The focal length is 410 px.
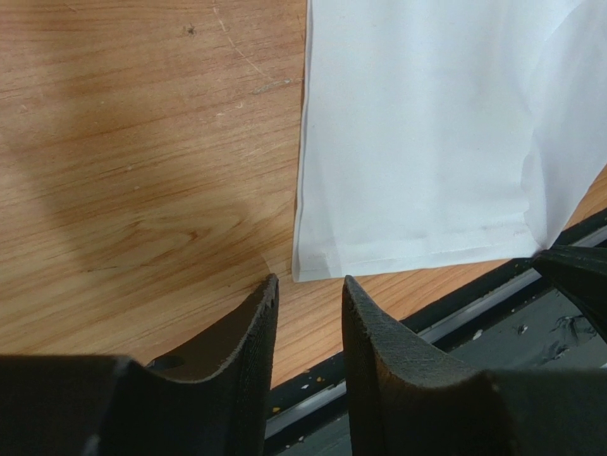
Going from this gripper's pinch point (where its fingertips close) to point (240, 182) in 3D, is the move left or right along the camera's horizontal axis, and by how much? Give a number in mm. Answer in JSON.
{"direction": "left", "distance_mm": 22}

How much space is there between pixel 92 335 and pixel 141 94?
0.076 m

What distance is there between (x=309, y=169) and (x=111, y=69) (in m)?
0.066

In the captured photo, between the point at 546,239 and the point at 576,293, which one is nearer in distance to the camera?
the point at 576,293

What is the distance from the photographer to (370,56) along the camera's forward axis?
0.446ft

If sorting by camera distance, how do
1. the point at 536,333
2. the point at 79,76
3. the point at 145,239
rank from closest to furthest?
the point at 79,76 → the point at 145,239 → the point at 536,333

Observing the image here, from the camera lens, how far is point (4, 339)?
0.387ft

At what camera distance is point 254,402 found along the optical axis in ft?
0.276

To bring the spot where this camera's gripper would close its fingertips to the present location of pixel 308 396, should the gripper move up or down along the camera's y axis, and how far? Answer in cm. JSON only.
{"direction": "down", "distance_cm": 6.6}

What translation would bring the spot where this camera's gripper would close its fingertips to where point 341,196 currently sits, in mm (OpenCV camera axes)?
(12, -32, 3)

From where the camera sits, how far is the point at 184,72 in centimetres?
11.3

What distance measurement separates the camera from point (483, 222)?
0.195 metres

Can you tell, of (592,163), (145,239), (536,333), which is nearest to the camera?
(145,239)

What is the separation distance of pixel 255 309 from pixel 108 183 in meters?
0.054

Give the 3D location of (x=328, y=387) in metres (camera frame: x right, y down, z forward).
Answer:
(0.013, 0.083, 0.212)

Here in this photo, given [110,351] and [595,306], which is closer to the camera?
[110,351]

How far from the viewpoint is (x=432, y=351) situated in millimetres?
82

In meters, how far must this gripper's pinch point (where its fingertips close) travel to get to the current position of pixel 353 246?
0.026

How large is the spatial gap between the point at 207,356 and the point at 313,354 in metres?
0.107

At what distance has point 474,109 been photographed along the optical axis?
0.542ft

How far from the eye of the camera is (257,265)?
0.483ft

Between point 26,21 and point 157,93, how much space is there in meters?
0.031

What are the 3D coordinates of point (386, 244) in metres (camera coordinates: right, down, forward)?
(0.035, 0.007, 0.172)

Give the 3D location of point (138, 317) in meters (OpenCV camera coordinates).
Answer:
(-0.054, 0.029, 0.134)

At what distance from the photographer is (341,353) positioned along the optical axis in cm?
20.0

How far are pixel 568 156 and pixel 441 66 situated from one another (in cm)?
10.5
